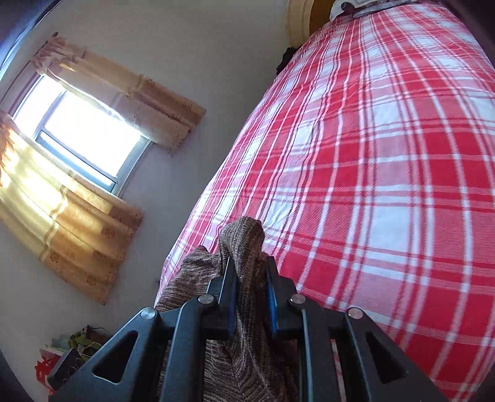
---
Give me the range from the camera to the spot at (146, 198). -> 111.8 cm
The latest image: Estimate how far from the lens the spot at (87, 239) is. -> 88.7 cm
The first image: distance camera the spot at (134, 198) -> 108.0 cm
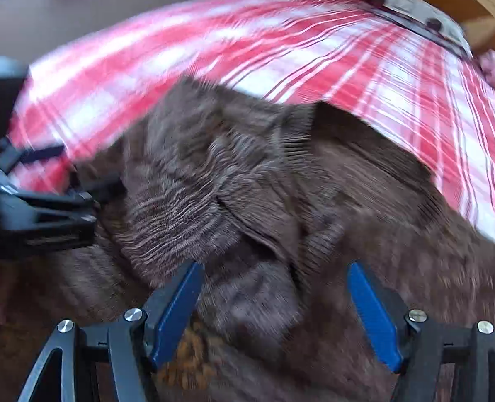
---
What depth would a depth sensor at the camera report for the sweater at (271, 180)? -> 20.8 cm
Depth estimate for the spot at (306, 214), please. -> 18.5 cm
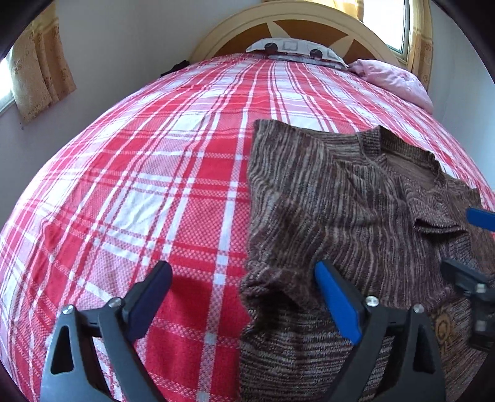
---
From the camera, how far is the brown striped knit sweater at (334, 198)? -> 12.2 cm
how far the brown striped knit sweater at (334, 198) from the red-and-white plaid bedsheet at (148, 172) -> 16.9 cm
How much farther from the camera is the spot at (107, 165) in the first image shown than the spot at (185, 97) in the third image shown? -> 68.7 cm
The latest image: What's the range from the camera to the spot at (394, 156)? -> 18.1 cm
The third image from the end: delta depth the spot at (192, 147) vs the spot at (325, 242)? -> 103.6 cm
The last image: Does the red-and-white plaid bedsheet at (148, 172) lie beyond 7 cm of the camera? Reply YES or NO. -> YES
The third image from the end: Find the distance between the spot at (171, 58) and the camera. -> 104.0 cm
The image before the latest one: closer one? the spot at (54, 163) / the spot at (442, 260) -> the spot at (442, 260)
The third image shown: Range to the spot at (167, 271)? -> 9.9 cm
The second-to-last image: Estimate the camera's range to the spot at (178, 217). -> 18.4 cm
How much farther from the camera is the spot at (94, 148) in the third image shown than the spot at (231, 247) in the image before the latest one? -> 4.8 cm
